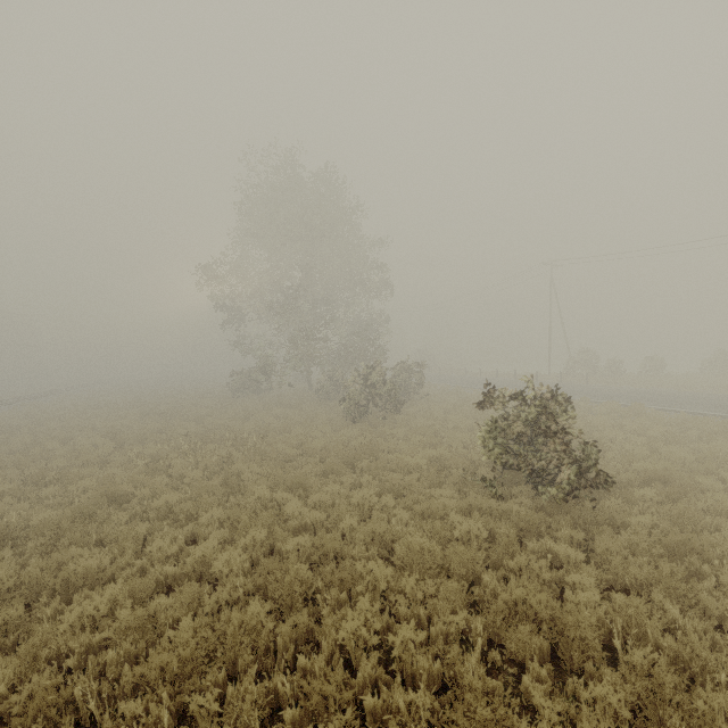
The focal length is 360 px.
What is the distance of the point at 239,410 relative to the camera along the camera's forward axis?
83.1ft

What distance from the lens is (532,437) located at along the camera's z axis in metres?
8.65

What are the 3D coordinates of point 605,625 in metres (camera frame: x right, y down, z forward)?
(3.22, 3.48, 4.86)

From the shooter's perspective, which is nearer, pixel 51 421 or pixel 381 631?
pixel 381 631

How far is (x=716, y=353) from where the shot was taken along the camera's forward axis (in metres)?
31.7

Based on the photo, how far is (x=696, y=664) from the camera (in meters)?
4.08

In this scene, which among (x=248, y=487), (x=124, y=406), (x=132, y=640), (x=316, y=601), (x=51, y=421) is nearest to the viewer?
(x=132, y=640)

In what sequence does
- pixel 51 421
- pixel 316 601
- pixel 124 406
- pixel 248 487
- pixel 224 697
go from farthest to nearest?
pixel 124 406, pixel 51 421, pixel 248 487, pixel 316 601, pixel 224 697

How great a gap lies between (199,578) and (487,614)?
16.4ft

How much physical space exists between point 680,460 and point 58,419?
30.8 m

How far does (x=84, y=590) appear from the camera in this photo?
5.94 meters

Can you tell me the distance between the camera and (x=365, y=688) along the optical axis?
4.29 m

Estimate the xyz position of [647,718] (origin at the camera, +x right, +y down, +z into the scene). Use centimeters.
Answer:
(304, 379, 390)

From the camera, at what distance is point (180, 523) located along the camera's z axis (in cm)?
859

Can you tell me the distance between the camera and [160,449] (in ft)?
45.9

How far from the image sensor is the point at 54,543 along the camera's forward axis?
7.54 meters

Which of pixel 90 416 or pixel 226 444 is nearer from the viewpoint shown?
pixel 226 444

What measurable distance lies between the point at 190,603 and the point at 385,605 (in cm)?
300

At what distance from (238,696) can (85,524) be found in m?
6.03

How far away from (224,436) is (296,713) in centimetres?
1312

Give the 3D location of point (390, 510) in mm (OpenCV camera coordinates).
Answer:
(606, 3313, 8250)

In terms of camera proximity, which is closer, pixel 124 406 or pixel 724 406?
pixel 724 406
